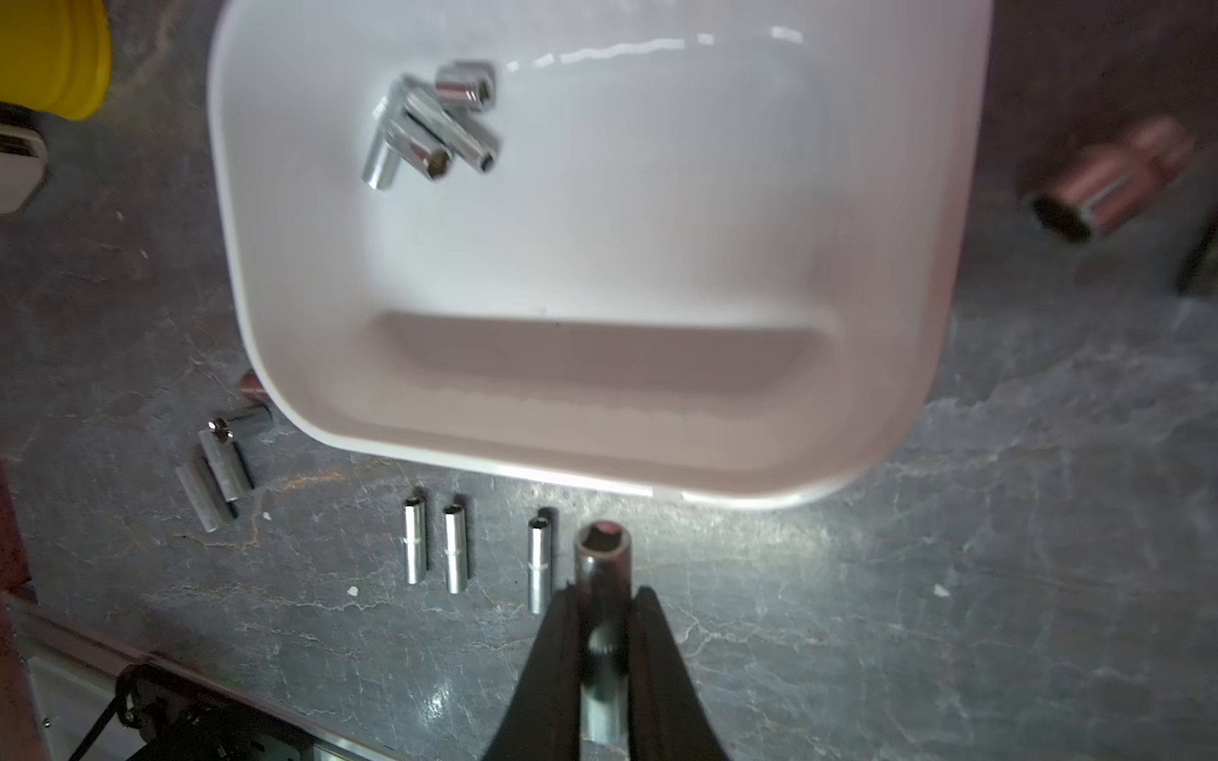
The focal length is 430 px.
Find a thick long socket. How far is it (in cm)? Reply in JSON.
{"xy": [539, 527], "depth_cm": 22.2}
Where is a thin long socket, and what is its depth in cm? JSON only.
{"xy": [454, 513], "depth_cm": 23.5}
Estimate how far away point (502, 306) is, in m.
0.209
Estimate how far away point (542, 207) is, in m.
0.195
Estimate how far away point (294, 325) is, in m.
0.188
